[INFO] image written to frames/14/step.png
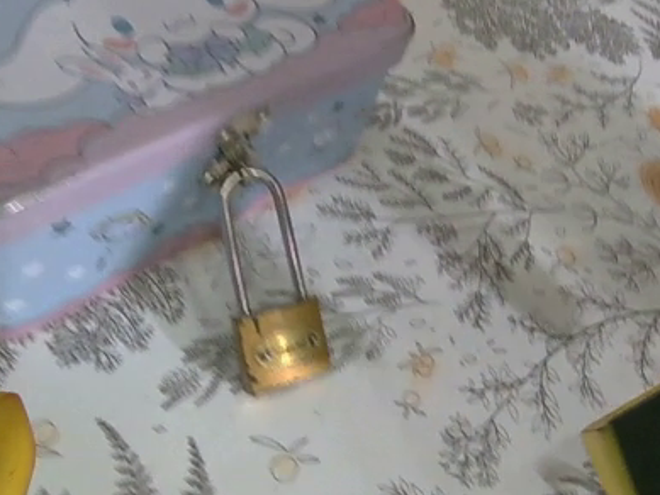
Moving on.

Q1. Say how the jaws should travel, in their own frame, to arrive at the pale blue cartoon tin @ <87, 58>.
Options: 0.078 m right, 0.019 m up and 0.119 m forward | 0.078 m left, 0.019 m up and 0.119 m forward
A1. 0.078 m left, 0.019 m up and 0.119 m forward

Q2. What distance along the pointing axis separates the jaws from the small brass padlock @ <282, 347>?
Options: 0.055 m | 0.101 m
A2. 0.101 m

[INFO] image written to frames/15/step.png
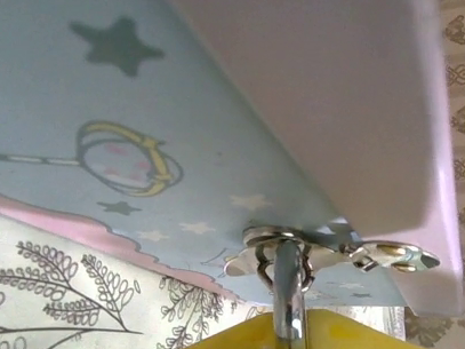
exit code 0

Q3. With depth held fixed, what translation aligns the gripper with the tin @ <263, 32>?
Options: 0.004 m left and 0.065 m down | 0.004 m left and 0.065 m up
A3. 0.004 m left and 0.065 m up

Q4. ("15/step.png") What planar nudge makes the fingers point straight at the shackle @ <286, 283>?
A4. 0.002 m left and 0.018 m up

